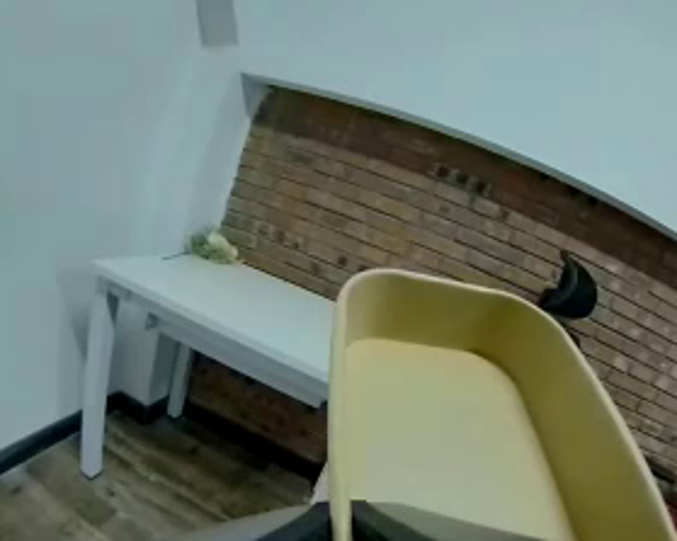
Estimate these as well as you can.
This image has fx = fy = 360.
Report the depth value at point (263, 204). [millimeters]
1385 millimeters
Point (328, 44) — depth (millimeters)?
1133 millimeters
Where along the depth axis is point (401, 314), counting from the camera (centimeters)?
17.7 centimeters
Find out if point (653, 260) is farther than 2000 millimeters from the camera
no
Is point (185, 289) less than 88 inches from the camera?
yes
